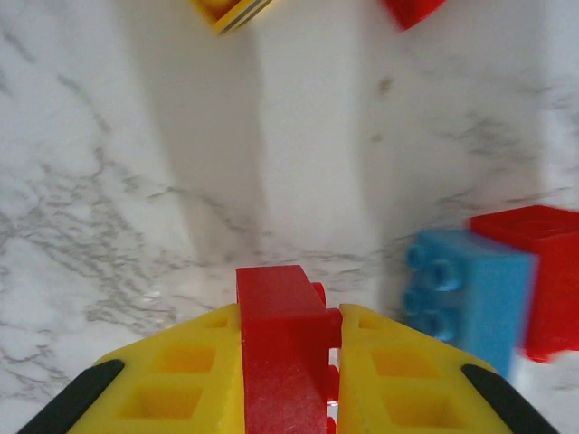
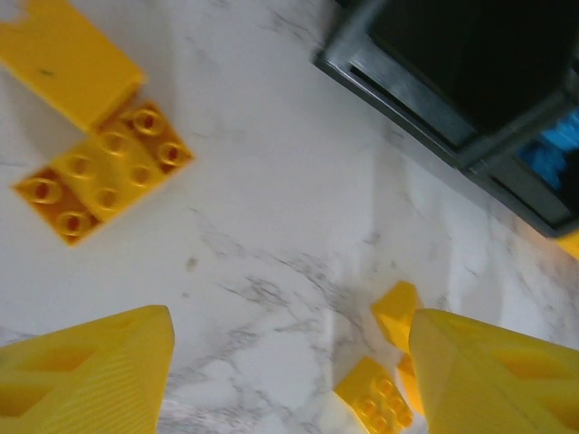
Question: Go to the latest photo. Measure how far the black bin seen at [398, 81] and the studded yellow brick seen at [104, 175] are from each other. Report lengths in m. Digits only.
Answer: 0.148

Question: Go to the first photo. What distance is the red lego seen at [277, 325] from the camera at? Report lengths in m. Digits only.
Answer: 0.073

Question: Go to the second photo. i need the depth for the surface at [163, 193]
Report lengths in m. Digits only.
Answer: 0.172

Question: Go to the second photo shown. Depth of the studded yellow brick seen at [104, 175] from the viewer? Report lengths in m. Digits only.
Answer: 0.142

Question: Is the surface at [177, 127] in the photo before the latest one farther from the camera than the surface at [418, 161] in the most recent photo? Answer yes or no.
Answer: No

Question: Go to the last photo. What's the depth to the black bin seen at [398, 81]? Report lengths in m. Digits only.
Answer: 0.184

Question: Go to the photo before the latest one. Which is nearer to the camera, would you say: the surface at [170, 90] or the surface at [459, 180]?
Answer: surface at [170, 90]

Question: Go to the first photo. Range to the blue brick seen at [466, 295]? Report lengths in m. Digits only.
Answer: 0.100

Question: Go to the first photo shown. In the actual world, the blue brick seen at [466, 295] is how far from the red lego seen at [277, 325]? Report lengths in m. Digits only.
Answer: 0.059

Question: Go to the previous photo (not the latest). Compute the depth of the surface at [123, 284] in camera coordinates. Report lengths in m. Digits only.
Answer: 0.113

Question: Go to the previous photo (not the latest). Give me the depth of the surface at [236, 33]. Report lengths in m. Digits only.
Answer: 0.104

